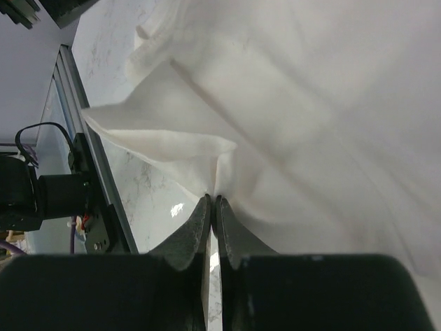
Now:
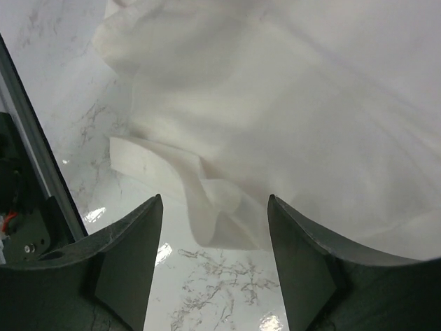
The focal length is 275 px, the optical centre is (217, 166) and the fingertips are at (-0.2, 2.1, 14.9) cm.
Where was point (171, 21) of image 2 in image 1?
[179, 51]
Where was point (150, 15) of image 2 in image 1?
[164, 45]
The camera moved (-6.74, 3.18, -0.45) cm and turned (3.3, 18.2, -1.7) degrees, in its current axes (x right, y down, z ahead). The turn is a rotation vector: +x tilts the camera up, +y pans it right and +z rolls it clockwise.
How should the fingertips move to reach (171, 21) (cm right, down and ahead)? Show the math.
Match in image 1: (179, 51)
Lens distortion: small
Without the rotation = (179, 51) rotated by (-3.3, -18.2, 1.7) degrees = (88, 57)
Disparity in x = 88 - 171 = -83 px
Pixels from centre = 88 - 217 = -129 px
Depth = (focal length * move right - pixels from centre * move ahead) / disparity = (275 * (-6.74) - (-129) * (-0.45)) / (-83) = (-1853.5 - 58.05) / (-83) = -1911.55 / (-83) = 23.0 cm
Right of the camera: about -4.0 cm
Down from the camera: about -12.3 cm
From the fingertips = (right, down, depth) - fingertips = (-4.0, -12.3, 23.0) - (-0.2, 2.1, 14.9) = (-3.8, -14.4, 8.1) cm
Is that point where the fingertips would close? no
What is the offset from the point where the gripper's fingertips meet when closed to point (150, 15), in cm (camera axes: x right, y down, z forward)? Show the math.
Match in image 1: (164, 45)
Lens distortion: small
Without the rotation = (164, 45) rotated by (-3.3, -18.2, 1.7) degrees = (71, 47)
Disparity in x = 71 - 150 = -79 px
Pixels from centre = 71 - 217 = -146 px
Depth = (focal length * move right - pixels from centre * move ahead) / disparity = (275 * (-6.74) - (-146) * (-0.45)) / (-79) = (-1853.5 - 65.7) / (-79) = -1919.2 / (-79) = 24.3 cm
Right of the camera: about -6.1 cm
Down from the camera: about -13.6 cm
From the fingertips = (right, down, depth) - fingertips = (-6.1, -13.6, 24.3) - (-0.2, 2.1, 14.9) = (-5.9, -15.7, 9.4) cm
Is that point where the fingertips would close? no
